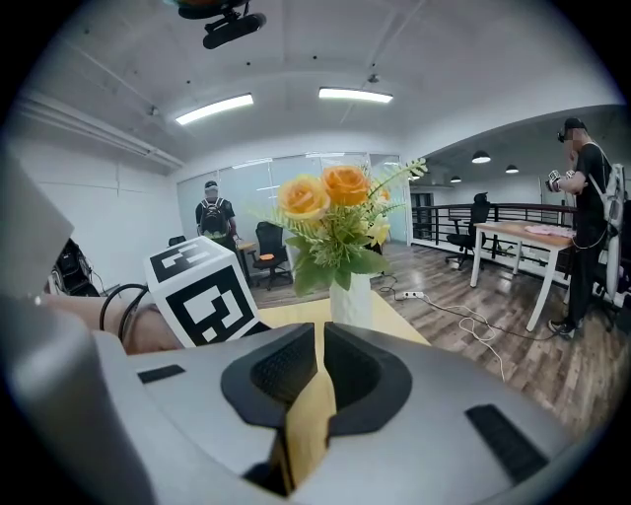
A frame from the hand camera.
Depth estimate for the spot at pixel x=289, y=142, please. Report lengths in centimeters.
Roughly 264cm from the viewpoint.
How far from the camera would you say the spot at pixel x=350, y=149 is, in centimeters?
It's 286cm away.
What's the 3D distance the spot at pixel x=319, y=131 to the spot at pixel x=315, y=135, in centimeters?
Roughly 15cm.
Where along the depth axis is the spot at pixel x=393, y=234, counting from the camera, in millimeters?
It's 3516mm away.
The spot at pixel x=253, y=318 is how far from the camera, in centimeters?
About 11cm.
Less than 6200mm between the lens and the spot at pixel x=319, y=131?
yes
